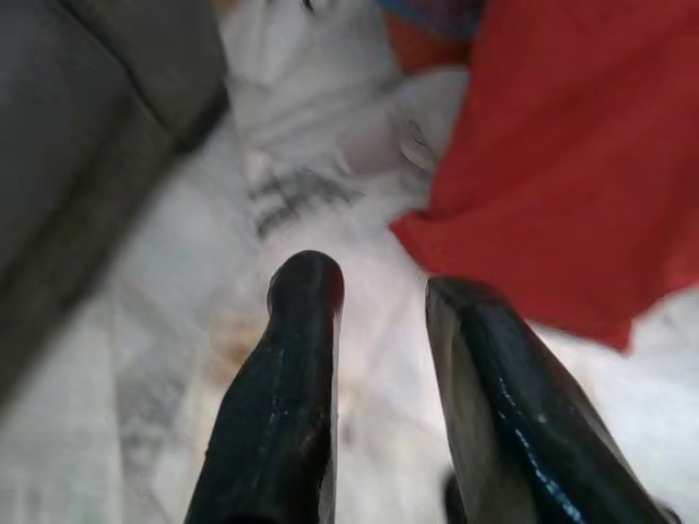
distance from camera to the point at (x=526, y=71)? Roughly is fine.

around 0.38 meters

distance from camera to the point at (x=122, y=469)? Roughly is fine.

around 0.69 meters

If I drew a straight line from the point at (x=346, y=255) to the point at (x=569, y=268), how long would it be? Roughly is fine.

around 0.34 meters

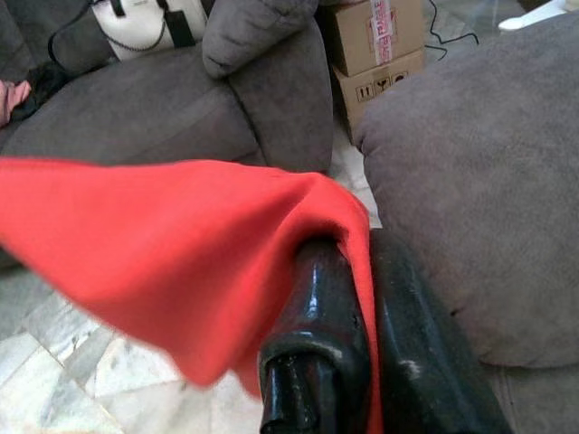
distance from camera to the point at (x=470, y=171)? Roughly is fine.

around 0.26 meters

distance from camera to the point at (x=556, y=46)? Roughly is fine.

around 0.29 meters

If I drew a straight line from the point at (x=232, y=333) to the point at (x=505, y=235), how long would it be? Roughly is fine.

around 0.21 meters

